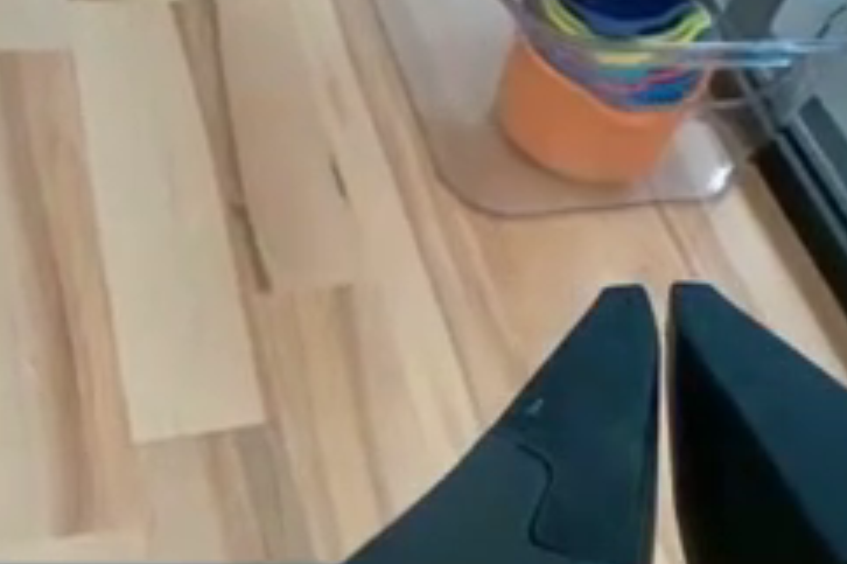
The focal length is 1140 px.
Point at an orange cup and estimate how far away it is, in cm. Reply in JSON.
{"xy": [589, 141], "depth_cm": 46.4}
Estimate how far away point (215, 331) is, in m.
0.389
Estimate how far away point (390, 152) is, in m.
0.475
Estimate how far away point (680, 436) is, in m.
0.094
